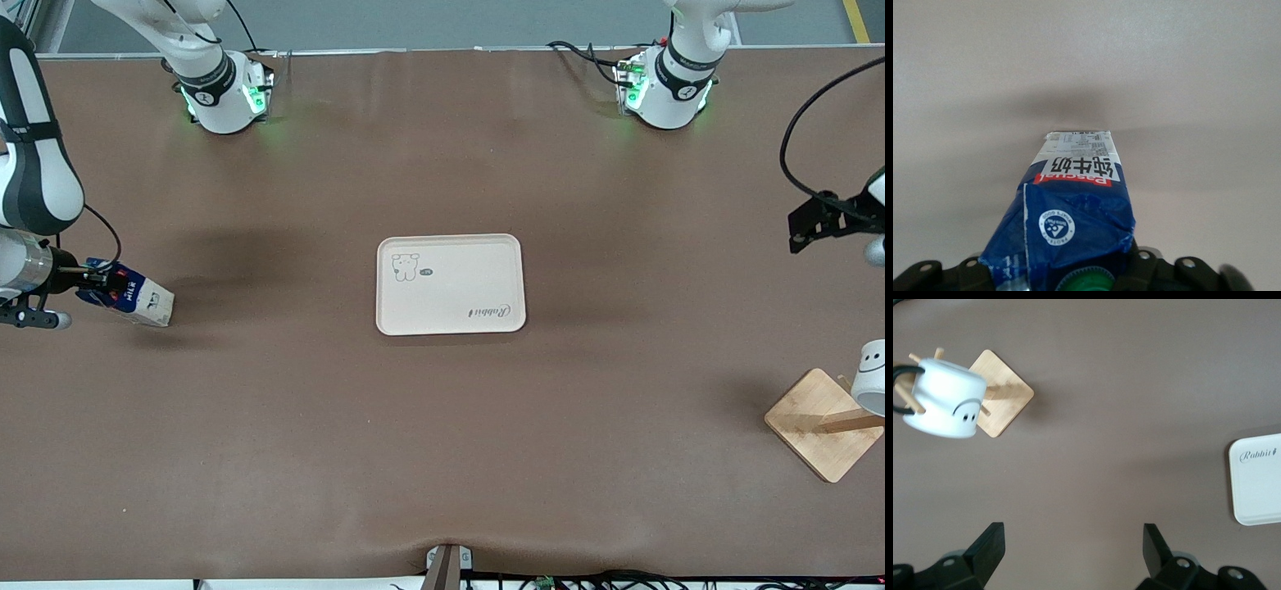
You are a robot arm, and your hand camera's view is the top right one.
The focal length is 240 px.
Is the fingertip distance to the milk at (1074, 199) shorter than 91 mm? Yes.
